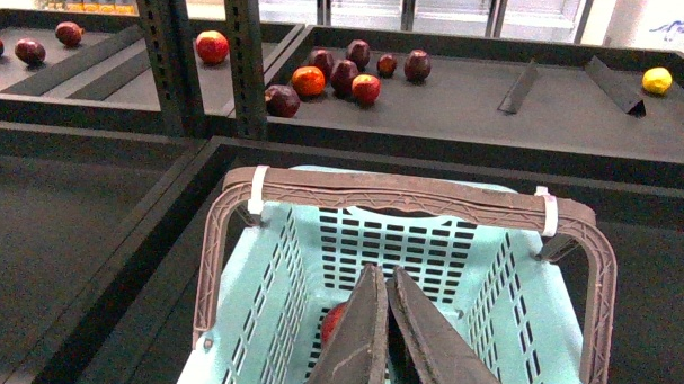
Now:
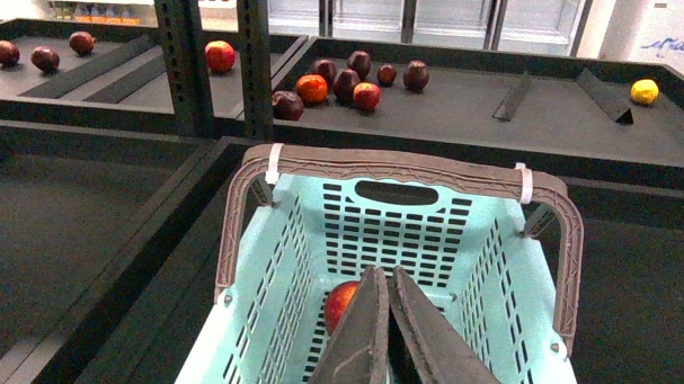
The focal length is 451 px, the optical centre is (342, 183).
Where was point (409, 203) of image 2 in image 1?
[412, 215]
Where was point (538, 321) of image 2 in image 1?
[560, 365]
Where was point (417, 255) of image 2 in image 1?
[421, 269]
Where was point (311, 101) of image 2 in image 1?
[307, 95]
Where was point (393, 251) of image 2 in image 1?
[395, 265]
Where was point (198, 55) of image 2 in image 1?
[185, 50]
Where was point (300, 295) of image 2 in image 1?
[294, 316]
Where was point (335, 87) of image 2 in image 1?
[332, 79]
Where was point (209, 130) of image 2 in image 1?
[198, 128]
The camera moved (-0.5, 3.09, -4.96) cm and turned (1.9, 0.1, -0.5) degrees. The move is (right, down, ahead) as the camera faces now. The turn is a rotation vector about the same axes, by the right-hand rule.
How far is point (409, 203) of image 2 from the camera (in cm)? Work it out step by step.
Match in image 1: (412, 215)
Lens distortion: small
Without the rotation = (412, 215) rotated by (-1.9, -0.1, 0.5) degrees = (411, 231)
Parallax in y = 231 - 203 = 28 px
Pixels from centre = 231 - 183 = 48 px
Depth = (focal length · move down - pixels from centre · move ahead) / parallax = (451 · 3.09 - 48 · (-4.96)) / 28 = (1393.59 - (-238.08)) / 28 = 1631.67 / 28 = 58.3 cm
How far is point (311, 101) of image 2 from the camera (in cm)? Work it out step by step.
Match in image 1: (307, 95)
Lens distortion: small
Without the rotation = (307, 95) rotated by (-1.9, -0.1, 0.5) degrees = (307, 110)
Parallax in y = 110 - 101 = 9 px, too small to triangulate
Depth ≈ 124.4 cm
